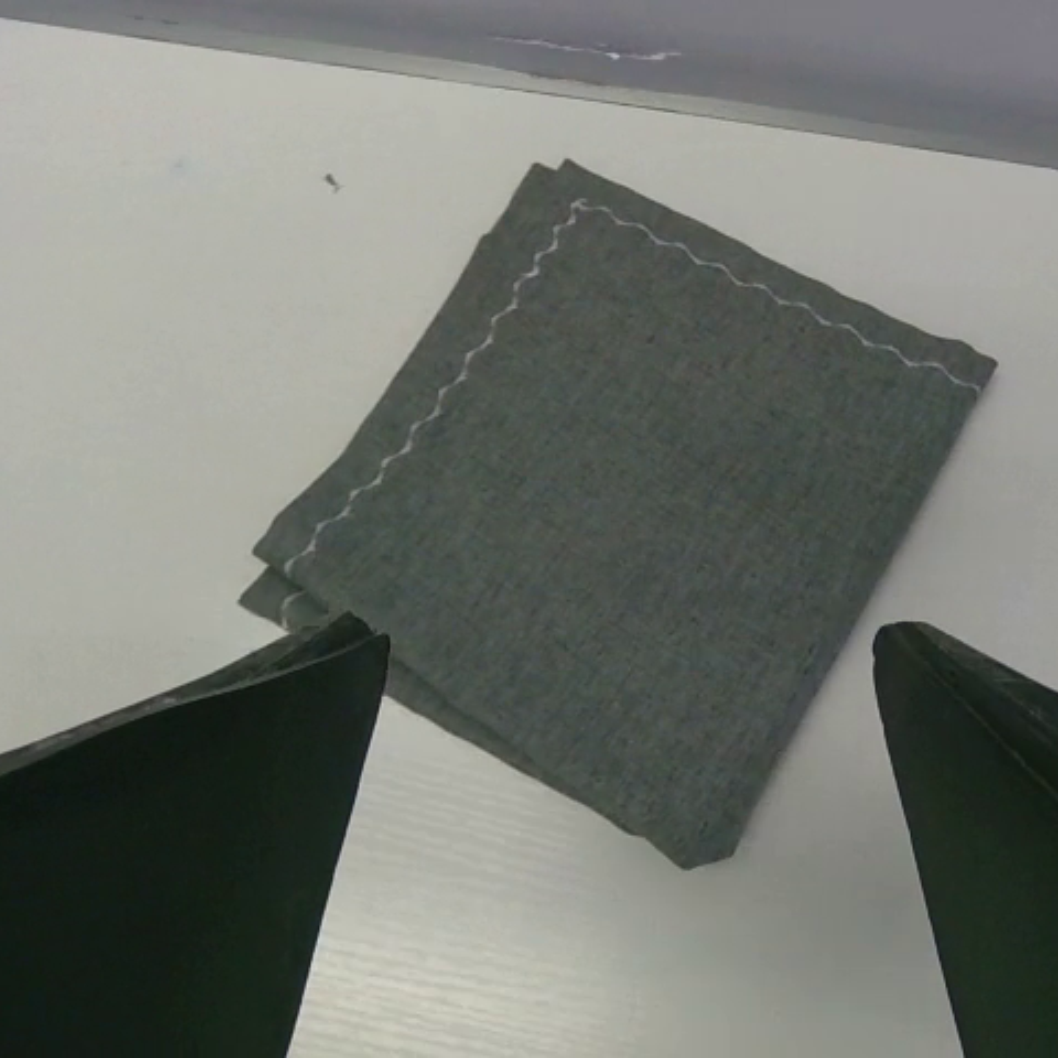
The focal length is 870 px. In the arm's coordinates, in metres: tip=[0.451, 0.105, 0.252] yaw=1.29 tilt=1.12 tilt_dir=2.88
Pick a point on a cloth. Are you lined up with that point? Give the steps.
Cloth: at (633, 486)
Going straight down, the gripper lands at: (660, 707)
Offset right in the picture ~ -0.013 m
Offset up in the picture ~ 0.099 m
Picture right, in the arm's axes = (cos(yaw), sin(yaw)) = (cos(1.29), sin(1.29)) = (0.277, 0.961)
Picture up, in the arm's axes = (-sin(yaw), cos(yaw)) = (-0.961, 0.277)
Move = offset right * picture right + offset up * picture up = -0.013 * (0.277, 0.961) + 0.099 * (-0.961, 0.277) = (-0.099, 0.015) m
New position = tip + move = (0.451, 0.105) + (-0.099, 0.015) = (0.352, 0.120) m
Distance to move = sqrt((-0.099)**2 + 0.015**2) = 0.100 m
Lined up (within 0.02 m)? 0.100 >= 0.02, so no
